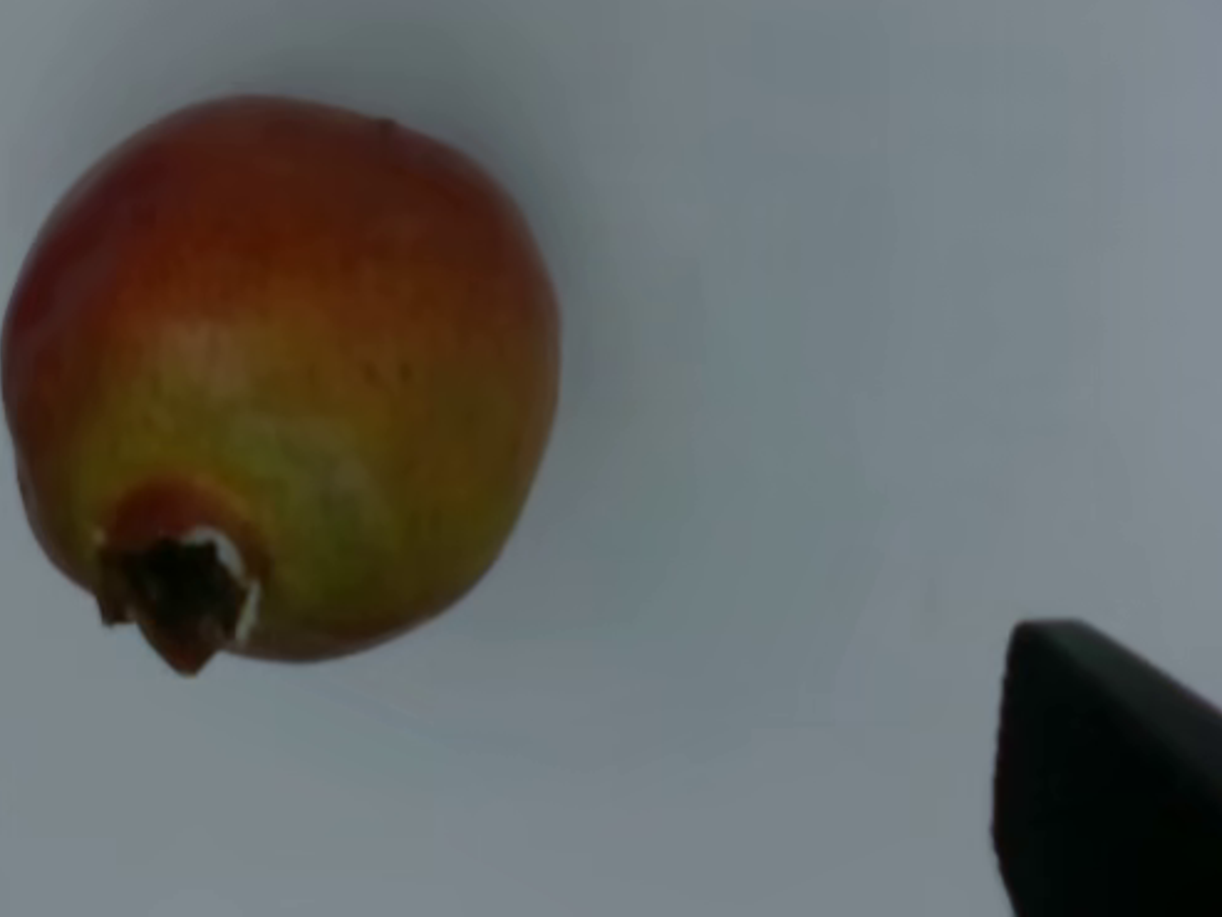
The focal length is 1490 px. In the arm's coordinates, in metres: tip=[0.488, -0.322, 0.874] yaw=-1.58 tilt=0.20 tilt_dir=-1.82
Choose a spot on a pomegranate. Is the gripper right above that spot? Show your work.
Pomegranate: at (283, 377)
Going straight down, the gripper lands at: (360, 353)
Offset right in the picture ≈ -0.009 m
Offset up in the picture ≈ -0.001 m
Picture right, in the arm's axes = (cos(yaw), sin(yaw)) = (cos(-1.58), sin(-1.58)) = (-0.009, -1.000)
Picture up, in the arm's axes = (-sin(yaw), cos(yaw)) = (1.000, -0.009)
Move = offset right × picture right + offset up × picture up = -0.009 × (-0.009, -1.000) + (-0.001) × (1.000, -0.009) = (-0.001, 0.009) m
New position = tip + move = (0.488, -0.322) + (-0.001, 0.009) = (0.487, -0.313) m
Length of the move = √((-0.001)² + 0.009²) = 0.009 m
Lined up (within 0.02 m)? 0.009 < 0.02, so yes
